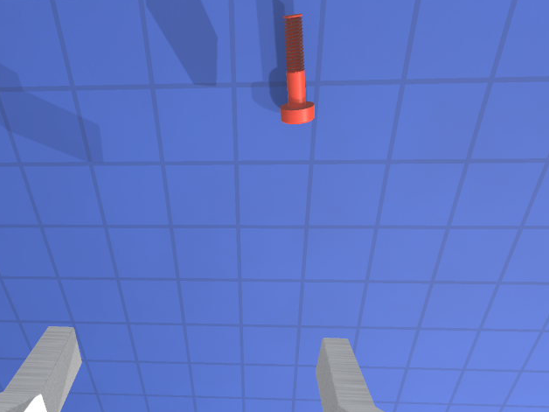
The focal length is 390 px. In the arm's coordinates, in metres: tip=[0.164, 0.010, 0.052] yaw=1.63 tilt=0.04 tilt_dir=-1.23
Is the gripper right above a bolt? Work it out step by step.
Bolt: pixel (295, 75)
Going straight down, the gripper lands at: (220, 223)
Error right in the image ≈ 0.031 m
Error up in the image ≈ 0.081 m
Image right, in the arm's axes = (cos(yaw), sin(yaw)) = (cos(1.63), sin(1.63)) = (-0.059, 0.998)
Image up, in the arm's axes = (-sin(yaw), cos(yaw)) = (-0.998, -0.059)
Move = error right · image right + error up · image up = 0.031 · (-0.059, 0.998) + 0.081 · (-0.998, -0.059) = (-0.083, 0.026) m
Target = tip + move = (0.164, 0.010) + (-0.083, 0.026) = (0.081, 0.036) m
Distance to move = √((-0.083)² + 0.026²) = 0.087 m
Lined up (within 0.02 m)? 0.087 ≥ 0.02, so no
